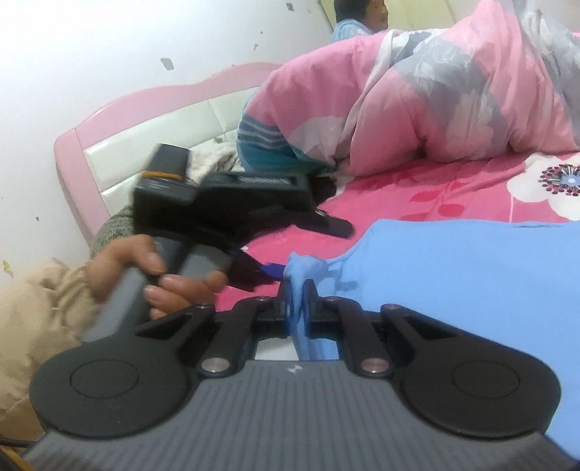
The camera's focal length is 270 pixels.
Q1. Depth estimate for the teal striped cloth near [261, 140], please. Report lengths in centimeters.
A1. 59.1 cm.

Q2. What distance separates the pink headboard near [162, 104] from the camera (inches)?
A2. 41.0 in.

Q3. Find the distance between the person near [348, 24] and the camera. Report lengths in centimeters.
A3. 82.0 cm.

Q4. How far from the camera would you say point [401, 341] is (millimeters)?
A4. 68 mm.

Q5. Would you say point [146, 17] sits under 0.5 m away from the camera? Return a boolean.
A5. False

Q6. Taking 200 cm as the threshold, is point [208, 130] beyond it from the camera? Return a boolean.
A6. False

